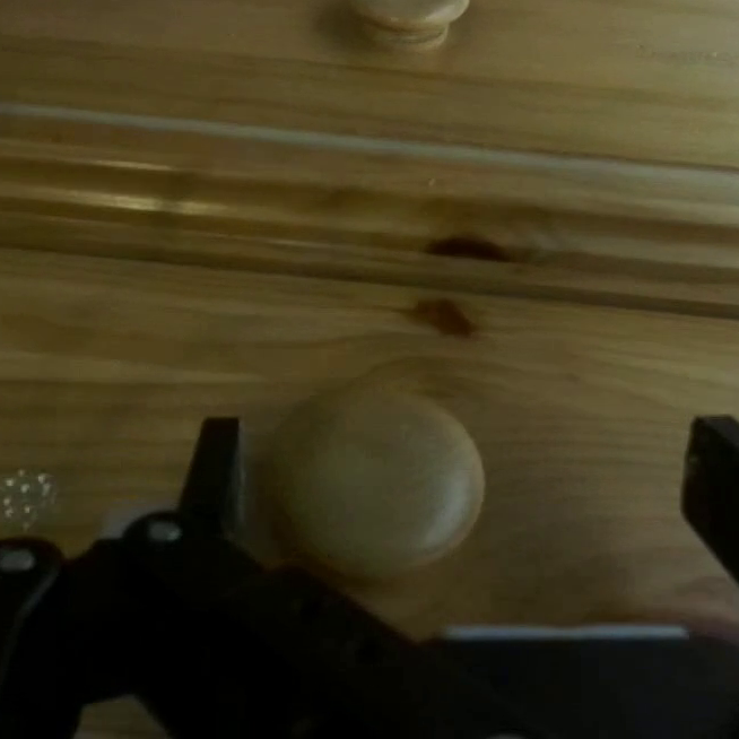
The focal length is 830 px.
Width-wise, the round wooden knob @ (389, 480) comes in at 1.8in.
